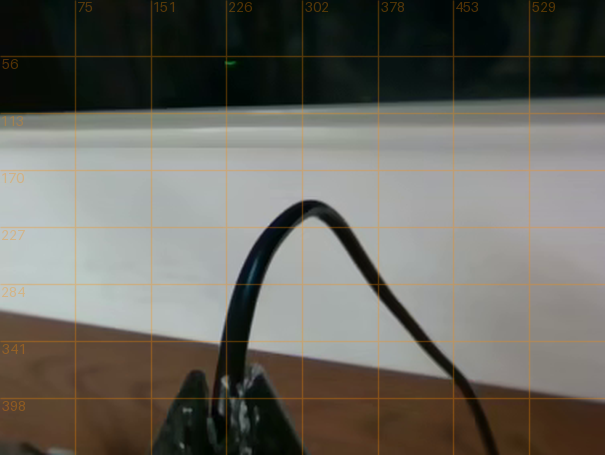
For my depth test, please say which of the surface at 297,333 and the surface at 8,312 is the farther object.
the surface at 8,312
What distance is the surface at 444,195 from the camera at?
57.0 centimeters
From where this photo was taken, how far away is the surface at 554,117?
51.9 centimeters
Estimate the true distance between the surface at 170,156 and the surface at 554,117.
39.3 centimeters
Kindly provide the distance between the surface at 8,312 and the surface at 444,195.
80.2 centimeters
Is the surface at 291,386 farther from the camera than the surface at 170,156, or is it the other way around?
the surface at 291,386
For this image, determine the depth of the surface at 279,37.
67.8 centimeters
